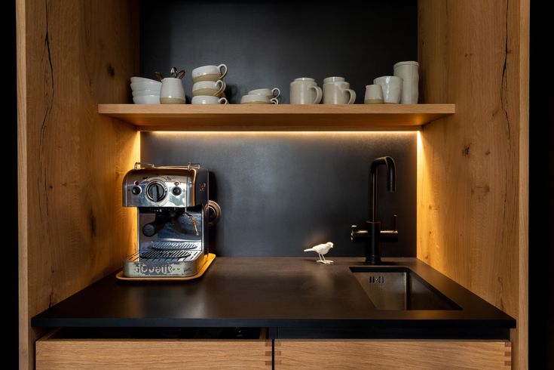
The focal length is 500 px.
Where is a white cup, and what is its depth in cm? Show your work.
Pixel: (408, 81)
Opposite edges: (406, 62), (411, 103)
Size in the image = √((411 − 406)² + (103 − 62)²) = 41 px
Physical size ≈ 13.9 cm
Depth = focal length × physical size / size in the image = 500 × 13.9 / 41 = 169.5 cm
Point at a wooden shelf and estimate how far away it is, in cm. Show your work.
Pixel: (279, 116)
Opposite edges: (101, 113), (454, 110)
Size in the image = √((454 − 101)² + (113 − 110)²) = 353 px
Physical size ≈ 115.9 cm
Depth = focal length × physical size / size in the image = 500 × 115.9 / 353 = 164.2 cm
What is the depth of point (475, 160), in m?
1.404
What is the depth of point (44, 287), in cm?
128.8
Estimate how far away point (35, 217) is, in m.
1.251
